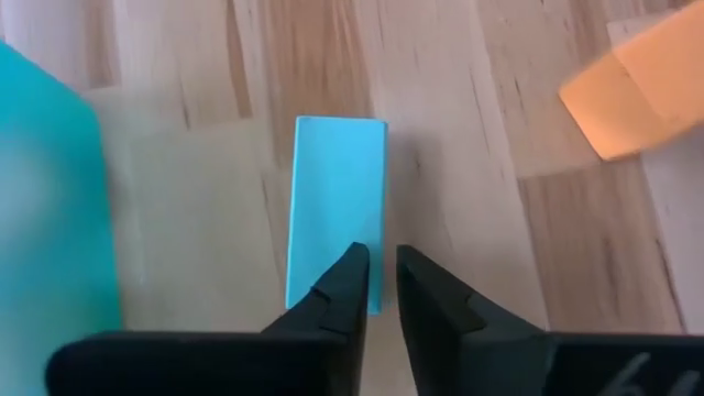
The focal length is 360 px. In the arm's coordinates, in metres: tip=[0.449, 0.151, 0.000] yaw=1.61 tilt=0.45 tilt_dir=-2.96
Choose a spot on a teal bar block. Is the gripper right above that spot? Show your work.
Teal bar block: at (336, 204)
Going straight down, the gripper lands at: (386, 260)
Error right in the image ≈ -0.014 m
Error up in the image ≈ 0.017 m
Image right, in the arm's axes = (cos(yaw), sin(yaw)) = (cos(1.61), sin(1.61)) = (-0.039, 0.999)
Image up, in the arm's axes = (-sin(yaw), cos(yaw)) = (-0.999, -0.039)
Move = error right × image right + error up × image up = -0.014 × (-0.039, 0.999) + 0.017 × (-0.999, -0.039) = (-0.016, -0.015) m
New position = tip + move = (0.449, 0.151) + (-0.016, -0.015) = (0.433, 0.136) m
Distance to move = √((-0.016)² + (-0.015)²) = 0.022 m
Lined up (within 0.02 m)? 0.022 ≥ 0.02, so no
